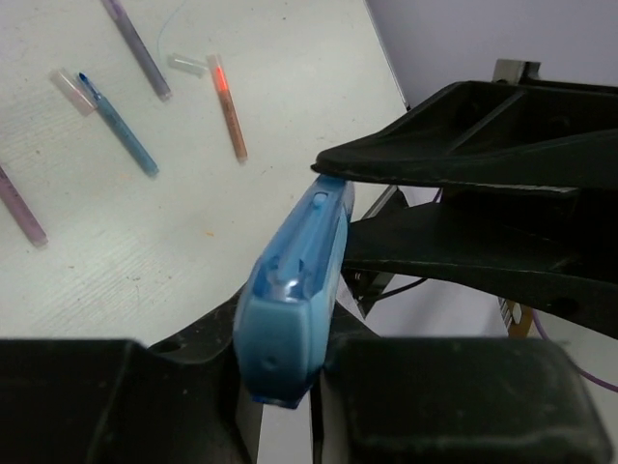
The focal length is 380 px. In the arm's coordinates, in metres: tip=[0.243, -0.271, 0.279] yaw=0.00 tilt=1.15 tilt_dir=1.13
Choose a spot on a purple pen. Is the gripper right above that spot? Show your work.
Purple pen: pixel (26, 221)
Where the gripper would land: (288, 278)
Offset right in the image ≈ -0.055 m
Offset up in the image ≈ 0.040 m
Image right, in the arm's axes = (cos(yaw), sin(yaw)) = (cos(0.00), sin(0.00)) = (1.000, 0.000)
Image up, in the arm's axes = (-sin(yaw), cos(yaw)) = (0.000, 1.000)
Move = offset right · image right + offset up · image up = -0.055 · (1.000, 0.000) + 0.040 · (0.000, 1.000) = (-0.055, 0.040) m
Target = tip + move = (0.243, -0.271) + (-0.055, 0.040) = (0.188, -0.231) m
Length of the move = √((-0.055)² + 0.040²) = 0.068 m
Lined up (within 0.02 m)? 0.068 ≥ 0.02, so no
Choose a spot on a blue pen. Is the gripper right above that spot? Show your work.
Blue pen: pixel (110, 115)
Where the gripper would land: (288, 278)
Offset right in the image ≈ 0.001 m
Offset up in the image ≈ 0.141 m
Image right, in the arm's axes = (cos(yaw), sin(yaw)) = (cos(0.00), sin(0.00)) = (1.000, 0.000)
Image up, in the arm's axes = (-sin(yaw), cos(yaw)) = (0.000, 1.000)
Move = offset right · image right + offset up · image up = 0.001 · (1.000, 0.000) + 0.141 · (0.000, 1.000) = (0.001, 0.141) m
Target = tip + move = (0.243, -0.271) + (0.001, 0.141) = (0.244, -0.130) m
Length of the move = √(0.001² + 0.141²) = 0.141 m
Lined up (within 0.02 m)? 0.141 ≥ 0.02, so no
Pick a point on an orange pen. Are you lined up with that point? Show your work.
Orange pen: pixel (213, 60)
Where the gripper would land: (288, 278)
Offset right in the image ≈ 0.106 m (as if seen from straight overhead; perspective puts the point's pixel left of the landing spot)
Offset up in the image ≈ 0.236 m
Image right, in the arm's axes = (cos(yaw), sin(yaw)) = (cos(0.00), sin(0.00)) = (1.000, 0.000)
Image up, in the arm's axes = (-sin(yaw), cos(yaw)) = (0.000, 1.000)
Move = offset right · image right + offset up · image up = 0.106 · (1.000, 0.000) + 0.236 · (0.000, 1.000) = (0.106, 0.236) m
Target = tip + move = (0.243, -0.271) + (0.106, 0.236) = (0.349, -0.035) m
Length of the move = √(0.106² + 0.236²) = 0.259 m
Lined up (within 0.02 m)? 0.259 ≥ 0.02, so no
